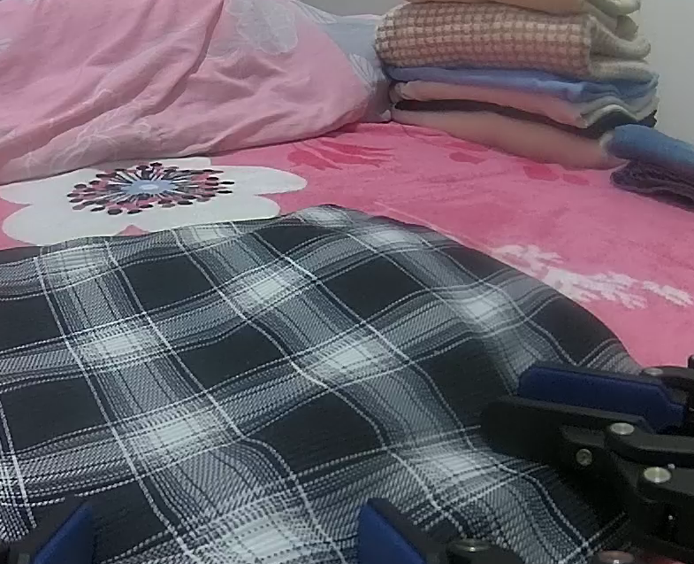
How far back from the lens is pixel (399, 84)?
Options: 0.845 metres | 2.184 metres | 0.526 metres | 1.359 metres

0.845 metres

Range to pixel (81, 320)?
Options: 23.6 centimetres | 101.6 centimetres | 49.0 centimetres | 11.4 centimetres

23.6 centimetres

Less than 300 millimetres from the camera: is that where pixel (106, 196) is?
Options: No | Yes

No

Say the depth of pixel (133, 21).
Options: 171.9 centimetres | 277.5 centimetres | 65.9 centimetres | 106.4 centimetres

65.9 centimetres

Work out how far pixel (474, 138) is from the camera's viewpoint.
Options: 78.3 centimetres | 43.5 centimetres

78.3 centimetres

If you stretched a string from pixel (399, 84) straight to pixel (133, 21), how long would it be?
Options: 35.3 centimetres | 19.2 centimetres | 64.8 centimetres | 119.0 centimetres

35.3 centimetres

